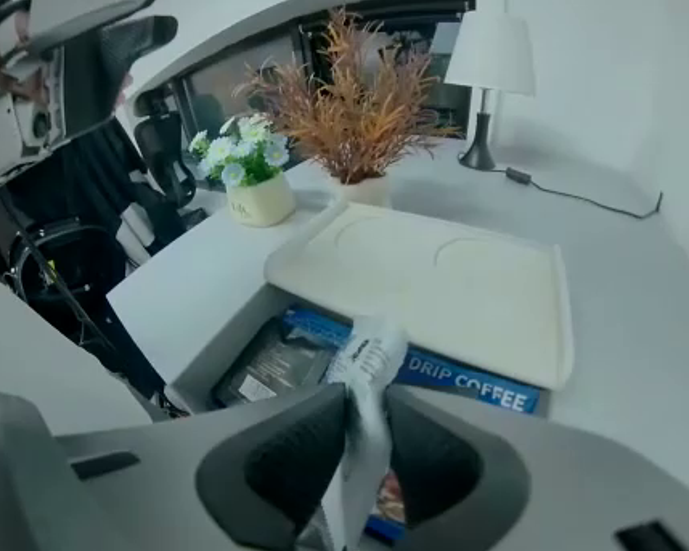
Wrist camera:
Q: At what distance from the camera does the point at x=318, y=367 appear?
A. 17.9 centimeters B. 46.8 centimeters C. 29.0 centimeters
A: A
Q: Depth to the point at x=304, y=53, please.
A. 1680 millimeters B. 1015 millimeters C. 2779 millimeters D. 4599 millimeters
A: B
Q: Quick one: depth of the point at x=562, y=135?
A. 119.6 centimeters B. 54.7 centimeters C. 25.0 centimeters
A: B
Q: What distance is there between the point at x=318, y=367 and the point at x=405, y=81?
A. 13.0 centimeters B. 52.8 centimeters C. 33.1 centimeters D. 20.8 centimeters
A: C
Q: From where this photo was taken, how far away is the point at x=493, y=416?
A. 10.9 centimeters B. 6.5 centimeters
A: B
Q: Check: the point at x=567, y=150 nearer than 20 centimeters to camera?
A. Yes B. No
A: B
